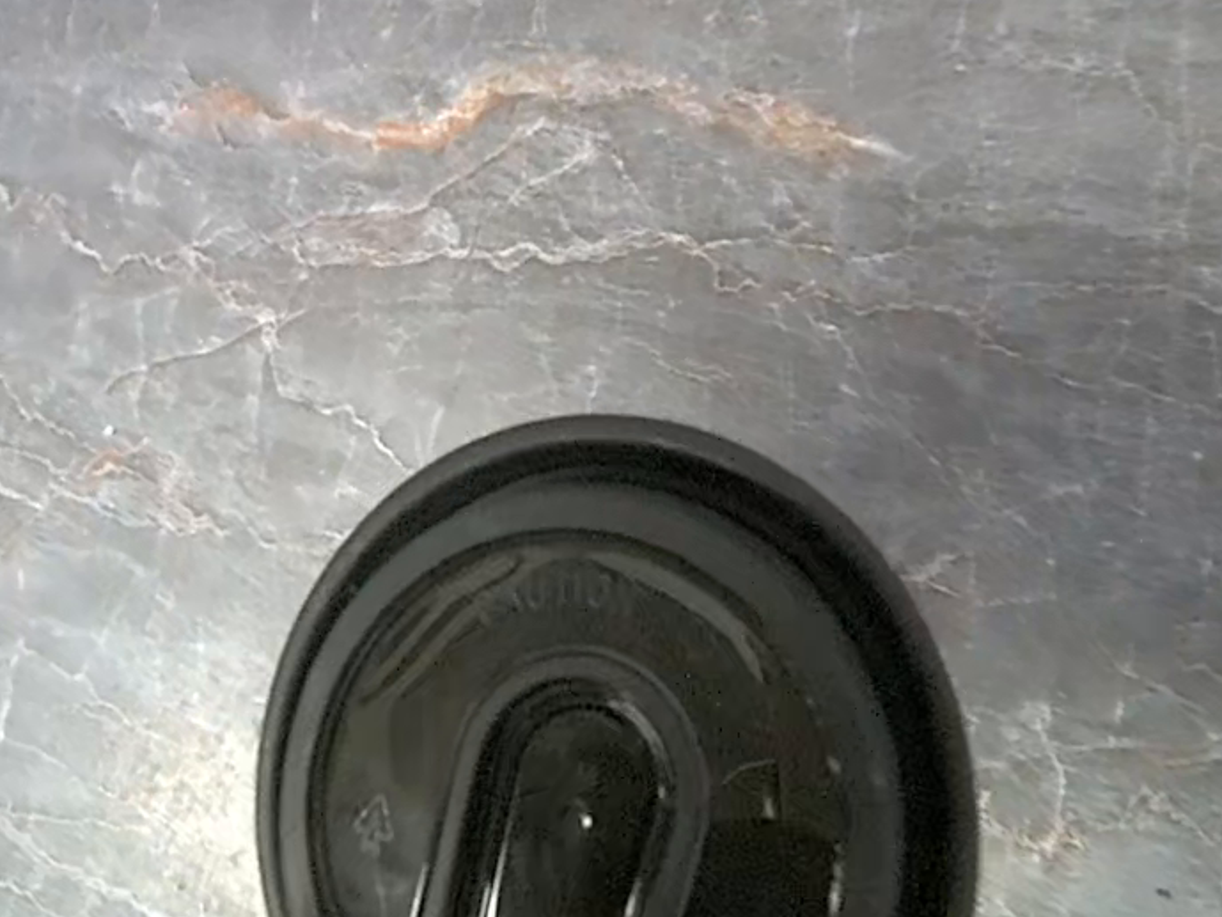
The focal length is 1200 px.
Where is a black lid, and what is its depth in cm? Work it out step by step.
Location: (614, 779)
Opposite edges: (259, 822), (972, 822)
Apparent size = 972 − 259 = 713 px
Actual size ≈ 8.6 cm
Depth = focal length × actual size / apparent size = 1200 × 8.6 / 713 = 14.5 cm
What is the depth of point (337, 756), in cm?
14.8
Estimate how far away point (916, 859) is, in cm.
13.1
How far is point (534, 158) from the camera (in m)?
0.28
